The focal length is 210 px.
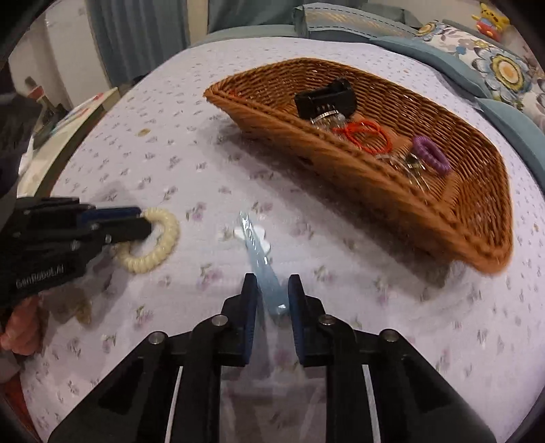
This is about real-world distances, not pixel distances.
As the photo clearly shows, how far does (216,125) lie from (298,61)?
14.5cm

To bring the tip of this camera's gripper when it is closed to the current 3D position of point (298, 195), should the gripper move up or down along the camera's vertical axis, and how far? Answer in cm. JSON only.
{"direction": "up", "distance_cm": 6.1}

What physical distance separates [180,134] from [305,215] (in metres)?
0.172

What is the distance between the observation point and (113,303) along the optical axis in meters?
0.110

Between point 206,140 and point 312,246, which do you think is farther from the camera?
point 206,140

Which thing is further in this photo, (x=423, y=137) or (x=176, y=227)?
(x=423, y=137)

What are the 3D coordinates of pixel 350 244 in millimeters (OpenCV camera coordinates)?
(54, 12, 136)

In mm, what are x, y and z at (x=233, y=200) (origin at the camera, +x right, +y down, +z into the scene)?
(-30, -20, 158)

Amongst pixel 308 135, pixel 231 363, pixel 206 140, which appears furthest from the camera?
pixel 206 140

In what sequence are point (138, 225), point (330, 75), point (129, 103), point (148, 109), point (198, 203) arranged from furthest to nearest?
point (129, 103) > point (148, 109) > point (330, 75) > point (198, 203) > point (138, 225)

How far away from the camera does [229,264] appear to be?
130 millimetres

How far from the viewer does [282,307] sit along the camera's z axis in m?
0.114

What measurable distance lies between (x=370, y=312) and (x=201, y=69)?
0.539m

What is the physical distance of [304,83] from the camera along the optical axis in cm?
24.0

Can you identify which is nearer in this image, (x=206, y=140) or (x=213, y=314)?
(x=213, y=314)

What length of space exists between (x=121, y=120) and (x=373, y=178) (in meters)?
0.384

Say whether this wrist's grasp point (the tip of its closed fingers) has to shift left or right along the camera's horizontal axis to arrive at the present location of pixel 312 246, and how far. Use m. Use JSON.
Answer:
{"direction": "right", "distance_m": 0.026}

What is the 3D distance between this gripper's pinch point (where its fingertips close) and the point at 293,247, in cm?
2.8

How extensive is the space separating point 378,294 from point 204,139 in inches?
8.34

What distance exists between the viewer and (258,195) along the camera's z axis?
161mm

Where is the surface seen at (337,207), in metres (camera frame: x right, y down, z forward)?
(0.050, -0.015, 0.154)

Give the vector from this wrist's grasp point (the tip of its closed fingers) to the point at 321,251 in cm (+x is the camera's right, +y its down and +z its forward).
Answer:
(3.1, -2.0, 0.5)

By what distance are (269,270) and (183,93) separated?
1.119 feet

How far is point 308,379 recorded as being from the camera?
9.0cm

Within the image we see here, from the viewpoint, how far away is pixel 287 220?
0.148 metres

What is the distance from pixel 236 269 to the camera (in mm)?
128

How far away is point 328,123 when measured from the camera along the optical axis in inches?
6.42
